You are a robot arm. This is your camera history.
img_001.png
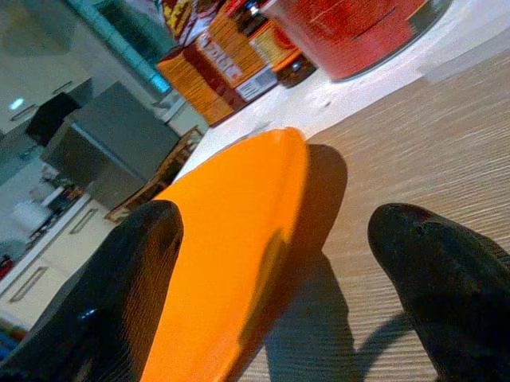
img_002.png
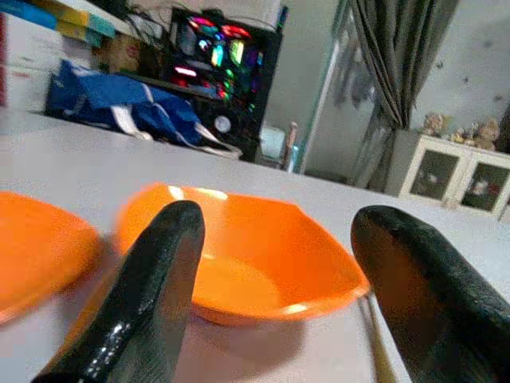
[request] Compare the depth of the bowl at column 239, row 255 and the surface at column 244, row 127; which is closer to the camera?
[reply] The bowl at column 239, row 255 sits closer.
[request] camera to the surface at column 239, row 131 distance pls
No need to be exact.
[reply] The camera is 1.02 m from the surface at column 239, row 131.
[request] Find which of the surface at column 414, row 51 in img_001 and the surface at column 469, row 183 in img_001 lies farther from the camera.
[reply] Farther: the surface at column 414, row 51 in img_001
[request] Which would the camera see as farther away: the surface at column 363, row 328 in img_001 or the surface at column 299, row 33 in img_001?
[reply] The farther one is the surface at column 299, row 33 in img_001.
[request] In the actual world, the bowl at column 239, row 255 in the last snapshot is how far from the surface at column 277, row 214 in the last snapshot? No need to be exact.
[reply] Around 0.06 m, point to point.
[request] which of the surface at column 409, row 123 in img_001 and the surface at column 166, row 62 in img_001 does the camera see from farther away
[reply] the surface at column 166, row 62 in img_001
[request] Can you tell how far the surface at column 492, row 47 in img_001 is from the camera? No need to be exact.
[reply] I'd estimate 0.15 m.
